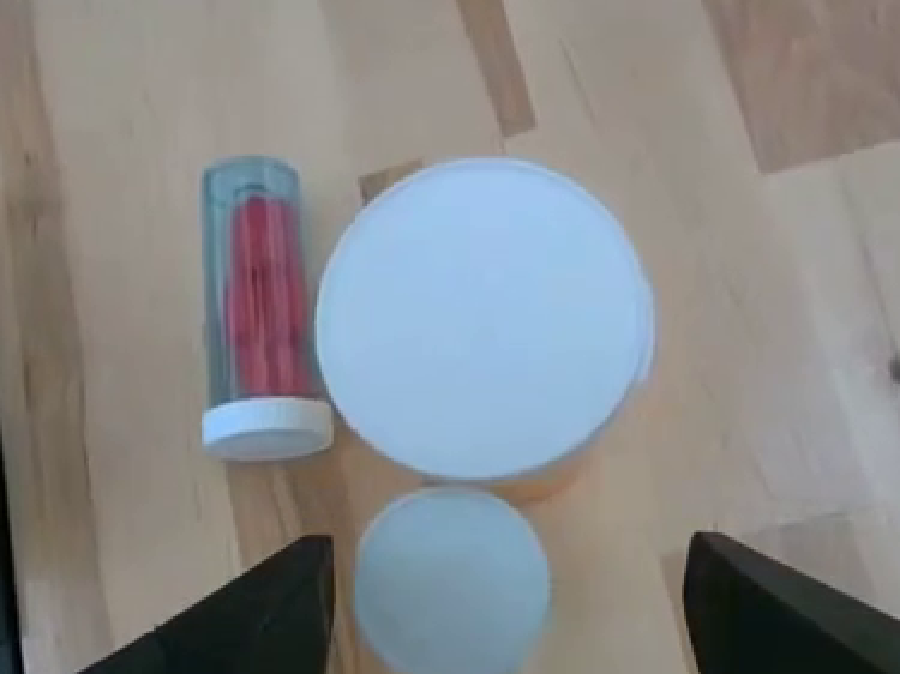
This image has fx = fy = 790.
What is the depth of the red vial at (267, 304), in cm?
17.9
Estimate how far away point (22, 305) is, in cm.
19.5
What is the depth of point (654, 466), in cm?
16.2
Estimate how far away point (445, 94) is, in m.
0.185
